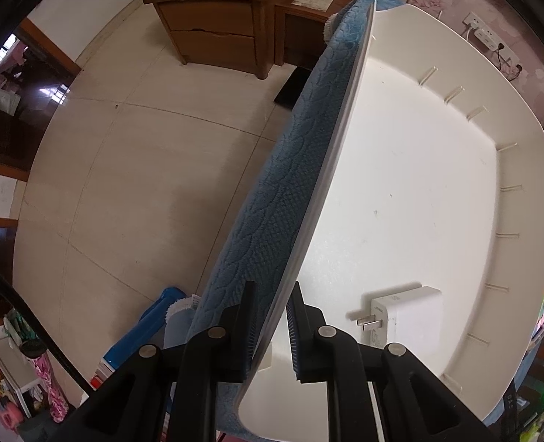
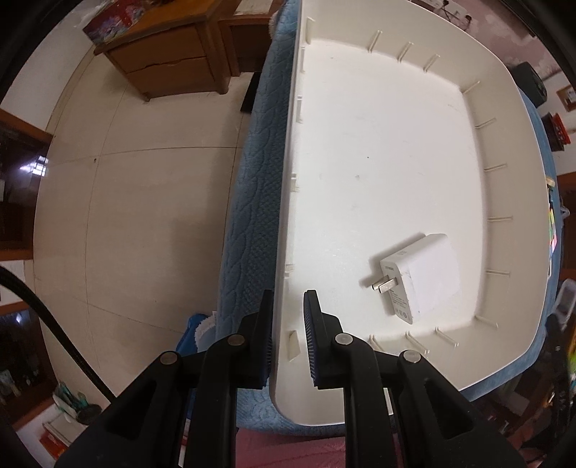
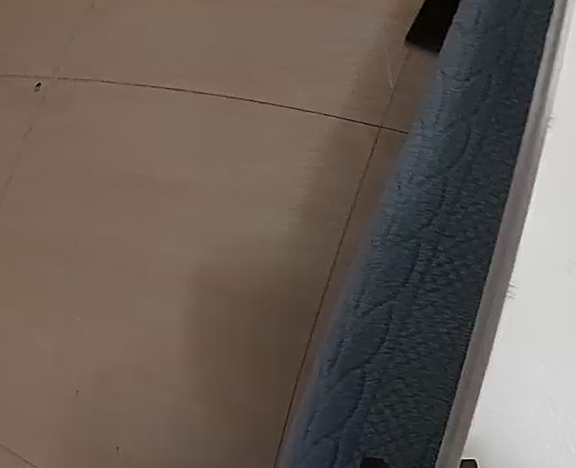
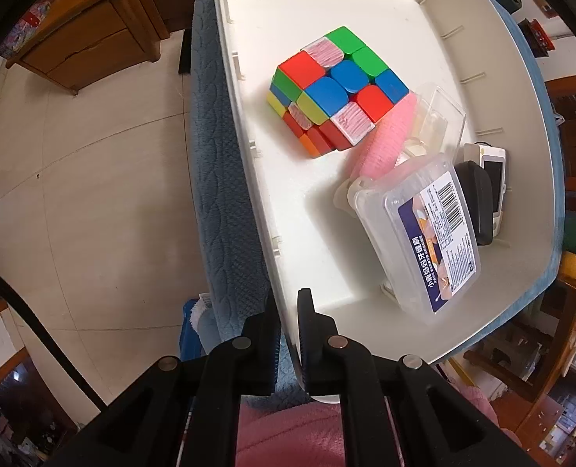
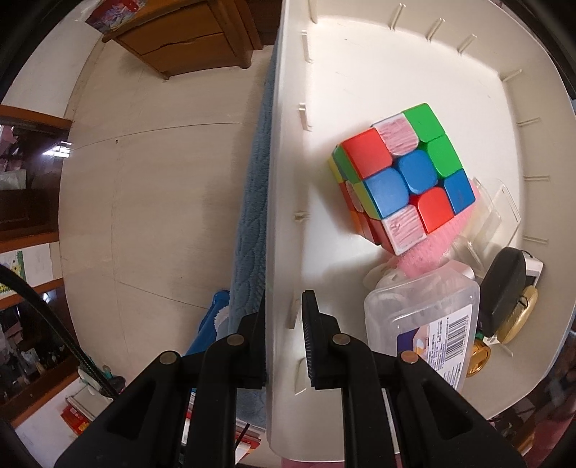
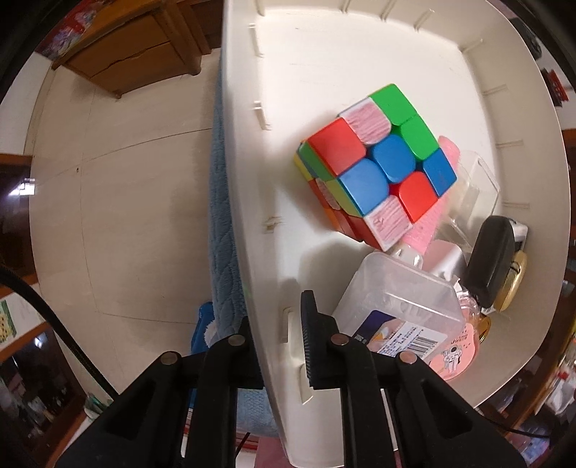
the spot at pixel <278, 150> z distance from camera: 147 mm
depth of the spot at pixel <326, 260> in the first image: 195 mm
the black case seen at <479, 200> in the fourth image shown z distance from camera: 145 mm
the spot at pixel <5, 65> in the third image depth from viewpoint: 1537 mm
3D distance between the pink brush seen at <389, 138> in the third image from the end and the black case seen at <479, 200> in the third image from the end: 90 mm
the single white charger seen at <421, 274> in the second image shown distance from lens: 179 mm
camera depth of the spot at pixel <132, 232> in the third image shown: 1242 mm
